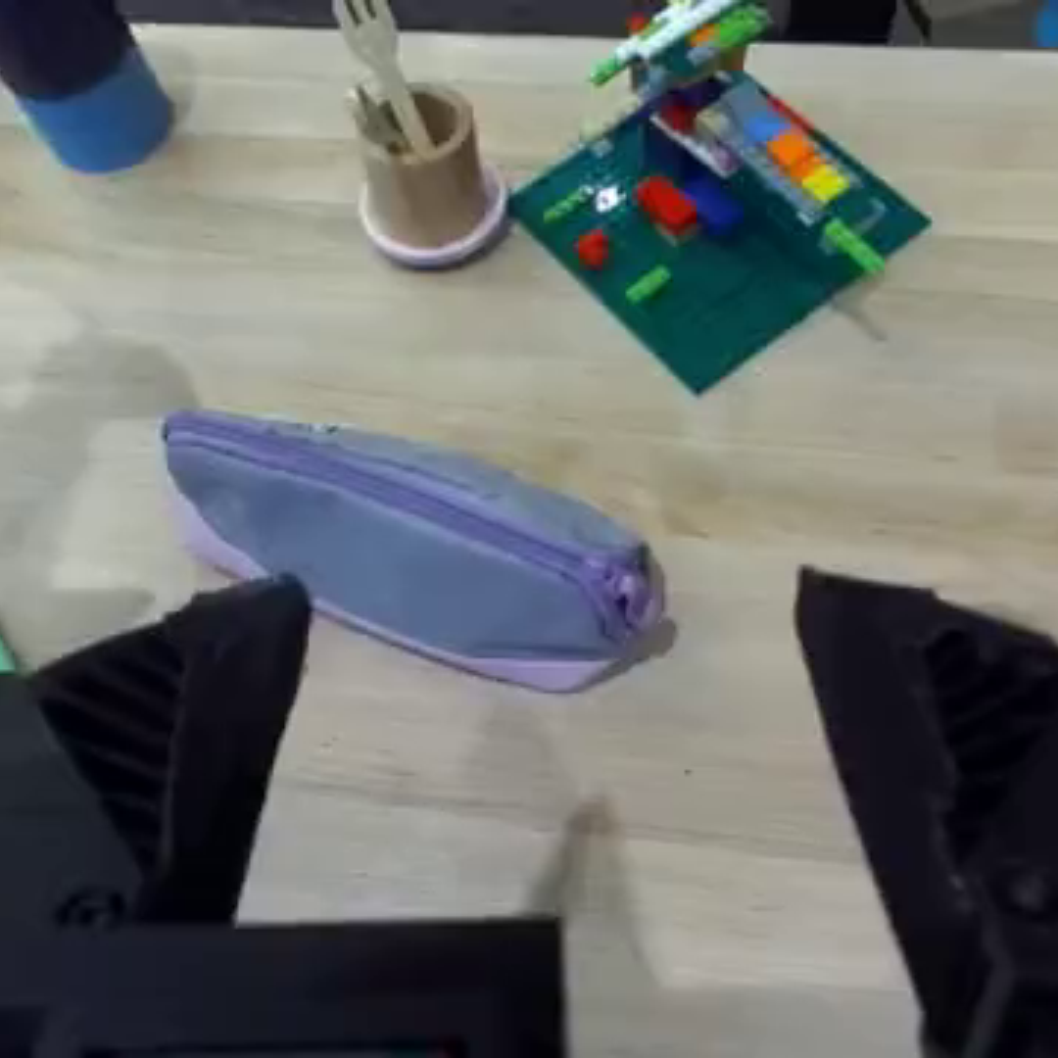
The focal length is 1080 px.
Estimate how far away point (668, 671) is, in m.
0.470
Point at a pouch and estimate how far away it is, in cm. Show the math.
Position in the image: (456, 559)
Opposite edges: (165, 448), (642, 631)
Span in the image = √((642 − 165)² + (631 − 448)²) = 511 px
True span ≈ 20.7 cm
Depth = focal length × true span / span in the image = 1080 × 20.7 / 511 = 43.7 cm
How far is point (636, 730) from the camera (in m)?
0.461
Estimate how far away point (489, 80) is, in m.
0.628
